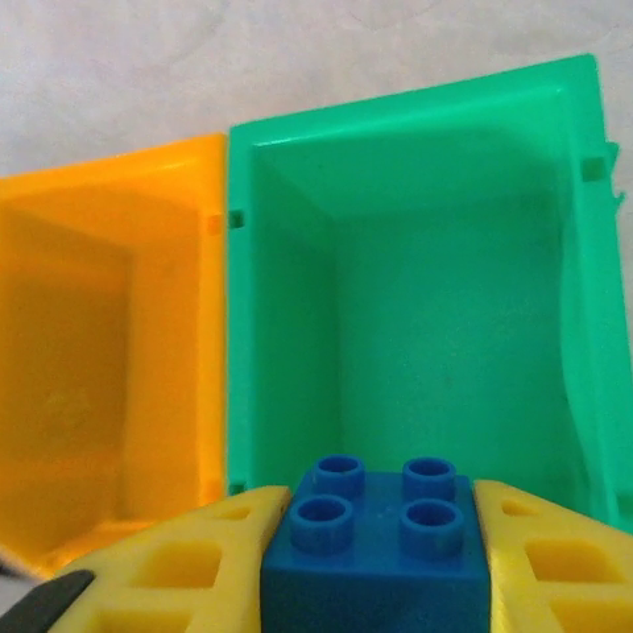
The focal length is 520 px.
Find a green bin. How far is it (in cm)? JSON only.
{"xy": [426, 300], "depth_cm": 23.0}
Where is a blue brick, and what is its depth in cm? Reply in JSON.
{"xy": [379, 572], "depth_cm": 6.5}
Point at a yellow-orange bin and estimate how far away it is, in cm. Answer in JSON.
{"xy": [91, 421], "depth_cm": 25.0}
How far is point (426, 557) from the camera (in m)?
0.067
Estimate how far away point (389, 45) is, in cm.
25.3
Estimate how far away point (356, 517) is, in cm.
7.8
